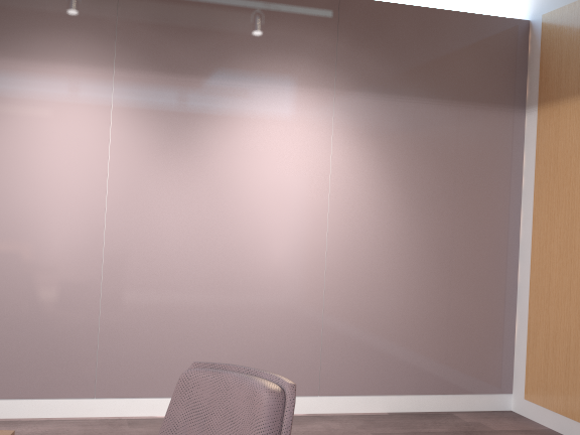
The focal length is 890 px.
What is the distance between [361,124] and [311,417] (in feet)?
7.01

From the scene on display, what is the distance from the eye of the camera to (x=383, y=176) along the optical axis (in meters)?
6.57

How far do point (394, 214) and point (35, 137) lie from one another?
256 centimetres

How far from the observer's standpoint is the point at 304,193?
6.43 metres

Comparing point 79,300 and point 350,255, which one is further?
point 350,255

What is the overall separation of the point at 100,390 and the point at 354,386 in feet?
5.88

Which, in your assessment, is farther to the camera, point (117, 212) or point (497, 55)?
point (497, 55)

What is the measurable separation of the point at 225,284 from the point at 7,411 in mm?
1624

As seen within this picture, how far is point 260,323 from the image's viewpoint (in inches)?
251

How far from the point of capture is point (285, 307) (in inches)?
252

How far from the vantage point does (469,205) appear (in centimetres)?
673

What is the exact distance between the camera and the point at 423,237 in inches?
262

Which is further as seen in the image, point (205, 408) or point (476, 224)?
point (476, 224)

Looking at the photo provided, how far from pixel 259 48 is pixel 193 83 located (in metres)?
0.53

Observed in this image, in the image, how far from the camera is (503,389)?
6816 mm

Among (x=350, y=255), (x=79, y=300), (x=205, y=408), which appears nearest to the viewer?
(x=205, y=408)

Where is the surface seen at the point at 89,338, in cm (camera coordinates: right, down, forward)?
(-134, 81, 611)

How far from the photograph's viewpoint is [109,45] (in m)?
6.11

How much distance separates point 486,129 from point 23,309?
11.7 feet

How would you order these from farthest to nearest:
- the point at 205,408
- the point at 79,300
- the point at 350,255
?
the point at 350,255 → the point at 79,300 → the point at 205,408

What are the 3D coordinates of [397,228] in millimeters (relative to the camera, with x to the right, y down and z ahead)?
(798, 78, 6600)

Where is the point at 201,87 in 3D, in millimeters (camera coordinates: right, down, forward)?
(-610, -908, 6257)

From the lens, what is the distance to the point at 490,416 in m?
6.60
